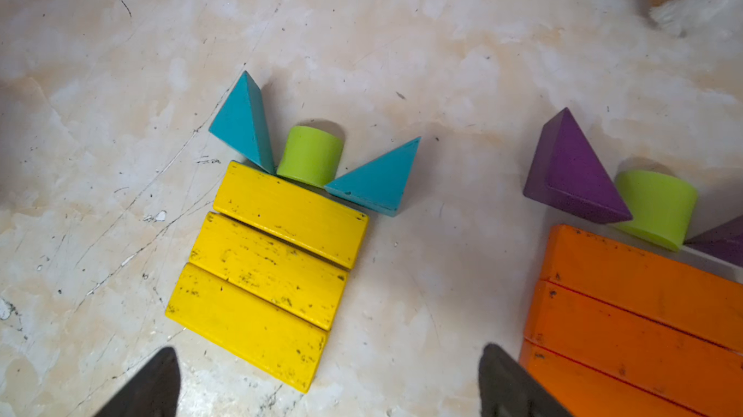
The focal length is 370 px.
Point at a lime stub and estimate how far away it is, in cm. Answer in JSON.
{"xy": [309, 157], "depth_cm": 21.6}
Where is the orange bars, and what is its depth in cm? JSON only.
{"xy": [642, 330], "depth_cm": 17.5}
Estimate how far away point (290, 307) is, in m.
0.200
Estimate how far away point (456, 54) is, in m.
0.233
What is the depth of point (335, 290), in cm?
19.8
